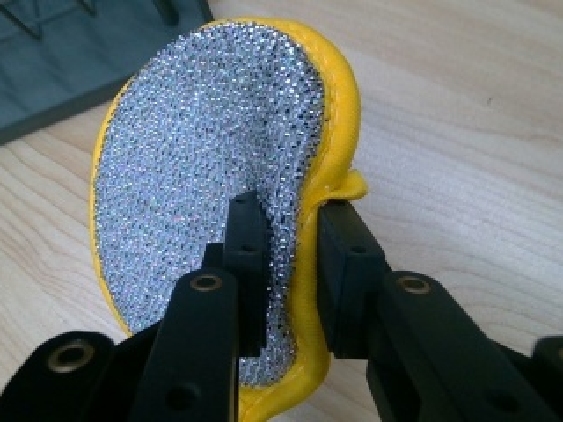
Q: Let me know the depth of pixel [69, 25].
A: 19.7 centimetres.
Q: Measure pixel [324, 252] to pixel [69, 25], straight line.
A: 19.8 centimetres.
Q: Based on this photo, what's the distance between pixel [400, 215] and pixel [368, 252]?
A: 10.2 centimetres.
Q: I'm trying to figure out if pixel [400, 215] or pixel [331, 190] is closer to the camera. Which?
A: Pixel [331, 190].
